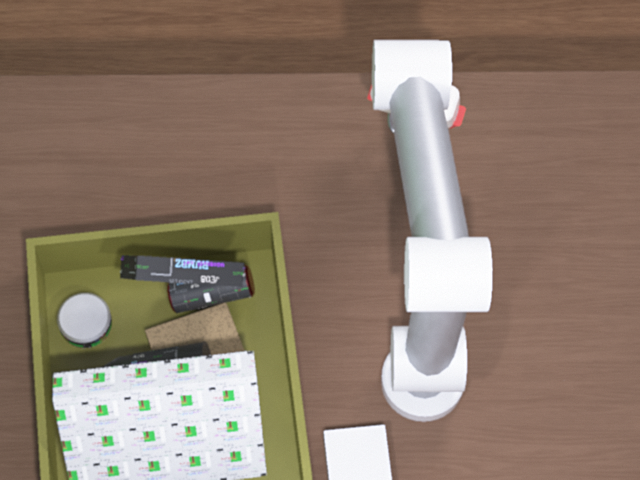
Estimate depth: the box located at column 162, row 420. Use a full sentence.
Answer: The box located at column 162, row 420 has a depth from the camera of 8 ft.
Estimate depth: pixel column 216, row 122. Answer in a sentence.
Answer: The distance from the camera to pixel column 216, row 122 comes out to 9 ft.
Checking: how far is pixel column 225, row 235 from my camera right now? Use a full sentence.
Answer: The range from the camera to pixel column 225, row 235 is 9 ft.
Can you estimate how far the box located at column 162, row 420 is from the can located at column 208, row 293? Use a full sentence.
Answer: As the crow flies, the can located at column 208, row 293 to the box located at column 162, row 420 is 1 ft.
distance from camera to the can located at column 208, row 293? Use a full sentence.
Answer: Along the camera's viewing axis, the can located at column 208, row 293 is 9 ft out.
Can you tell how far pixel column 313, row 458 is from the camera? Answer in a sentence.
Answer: The distance from the camera to pixel column 313, row 458 comes out to 9 ft.
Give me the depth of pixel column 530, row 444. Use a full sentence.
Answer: Relative to the camera, pixel column 530, row 444 sits at a depth of 9 ft.
